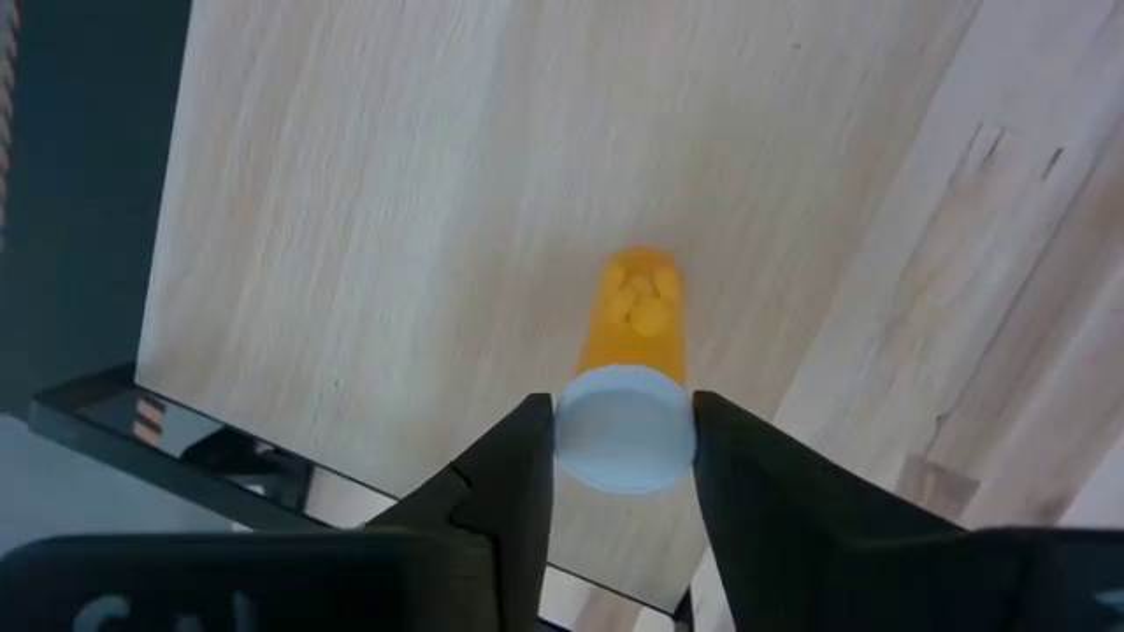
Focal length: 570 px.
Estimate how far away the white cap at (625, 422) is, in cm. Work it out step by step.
True size ≈ 2.3 cm
Endpoints: (625, 366), (625, 492)
Size in pixels = 492 - 366 = 126 px
Depth = focal length · true size / size in pixels = 570 · 2.3 / 126 = 10.4 cm
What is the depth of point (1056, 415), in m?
0.285
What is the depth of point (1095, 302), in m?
0.271
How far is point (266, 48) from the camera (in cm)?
15.9
